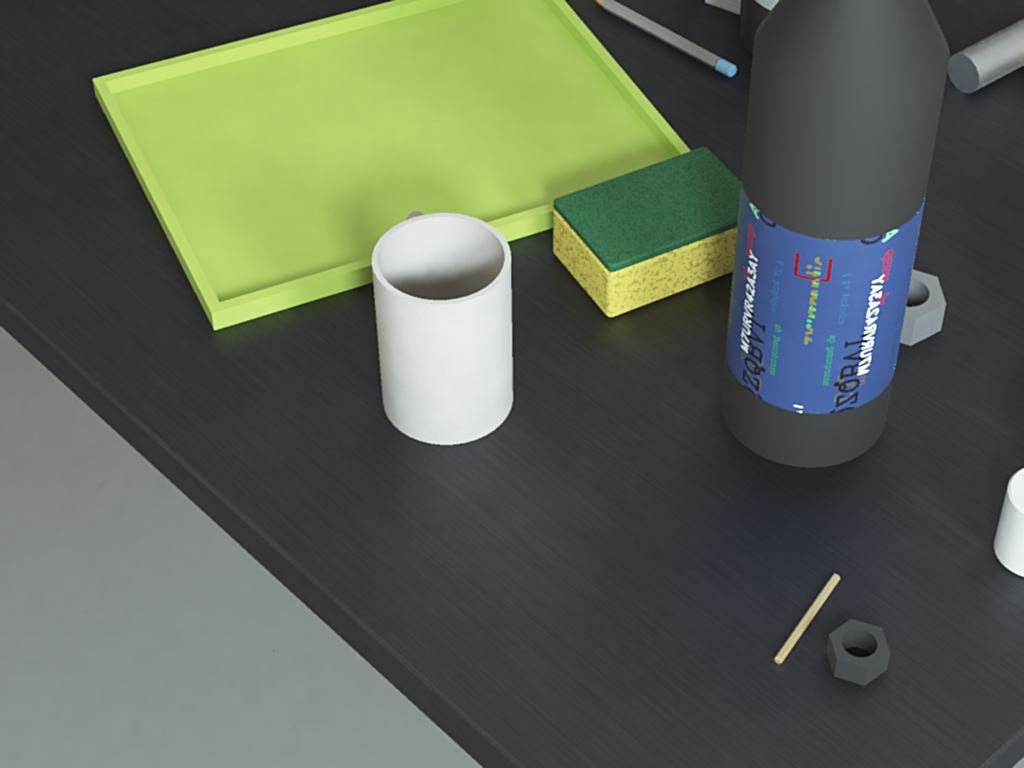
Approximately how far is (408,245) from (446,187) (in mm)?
171

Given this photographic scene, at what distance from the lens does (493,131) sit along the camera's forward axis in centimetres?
122.8

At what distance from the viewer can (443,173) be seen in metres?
1.199

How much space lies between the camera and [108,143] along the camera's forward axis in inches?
48.36

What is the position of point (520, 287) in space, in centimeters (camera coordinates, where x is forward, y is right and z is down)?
(112.9, 0.5, -5.5)

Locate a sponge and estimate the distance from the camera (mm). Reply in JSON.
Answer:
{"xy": [650, 230], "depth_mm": 1102}

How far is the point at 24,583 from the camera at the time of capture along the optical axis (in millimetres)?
2180

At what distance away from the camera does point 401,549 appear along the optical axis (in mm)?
990

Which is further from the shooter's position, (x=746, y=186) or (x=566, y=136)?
(x=566, y=136)

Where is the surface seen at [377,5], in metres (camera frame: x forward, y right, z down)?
(1.310, -0.089, -0.251)

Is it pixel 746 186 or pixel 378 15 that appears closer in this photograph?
pixel 746 186

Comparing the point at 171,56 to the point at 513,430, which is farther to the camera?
the point at 171,56

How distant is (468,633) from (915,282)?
0.338 meters

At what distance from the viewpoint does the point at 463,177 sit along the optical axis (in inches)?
47.08

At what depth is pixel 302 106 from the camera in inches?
49.14

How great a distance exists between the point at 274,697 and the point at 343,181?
99.3cm

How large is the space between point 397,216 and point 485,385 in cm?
18.8

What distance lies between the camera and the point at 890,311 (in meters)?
0.965
